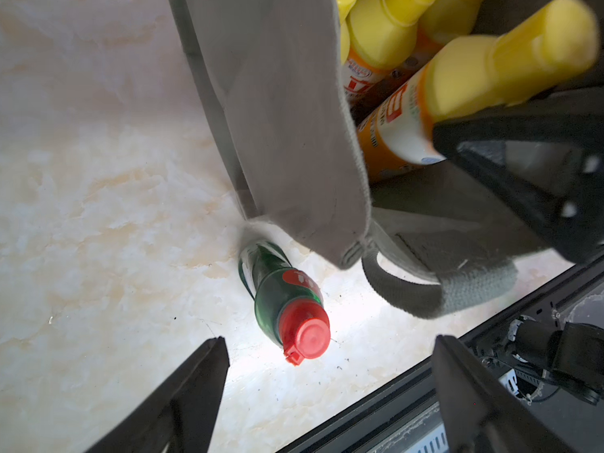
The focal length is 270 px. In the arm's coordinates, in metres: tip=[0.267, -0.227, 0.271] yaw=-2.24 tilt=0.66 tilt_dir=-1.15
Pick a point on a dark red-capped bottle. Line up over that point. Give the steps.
Dark red-capped bottle: pixel (287, 303)
Spot straight below the gripper: (284, 300)
Error right in the image ≈ 0.001 m
Error up in the image ≈ -0.002 m
Image right, in the arm's axes = (cos(yaw), sin(yaw)) = (cos(-2.24), sin(-2.24)) = (-0.620, -0.784)
Image up, in the arm's axes = (-sin(yaw), cos(yaw)) = (0.784, -0.620)
Move = error right * image right + error up * image up = 0.001 * (-0.620, -0.784) + (-0.002) * (0.784, -0.620) = (-0.002, 0.000) m
Target = tip + move = (0.267, -0.227) + (-0.002, 0.000) = (0.265, -0.227) m
Length of the move = sqrt((-0.002)^2 + 0.000^2) = 0.002 m
Already lined up (within 0.02 m)? 0.002 < 0.02, so yes
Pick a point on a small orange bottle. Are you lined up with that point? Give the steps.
Small orange bottle: pixel (494, 60)
Spot straight below the gripper: (284, 300)
Error right in the image ≈ 0.074 m
Error up in the image ≈ 0.111 m
Image right, in the arm's axes = (cos(yaw), sin(yaw)) = (cos(-2.24), sin(-2.24)) = (-0.620, -0.784)
Image up, in the arm's axes = (-sin(yaw), cos(yaw)) = (0.784, -0.620)
Move = error right * image right + error up * image up = 0.074 * (-0.620, -0.784) + 0.111 * (0.784, -0.620) = (0.041, -0.127) m
Target = tip + move = (0.267, -0.227) + (0.041, -0.127) = (0.308, -0.354) m
Length of the move = sqrt(0.041^2 + (-0.127)^2) = 0.133 m
Lined up (within 0.02 m)? 0.133 >= 0.02, so no
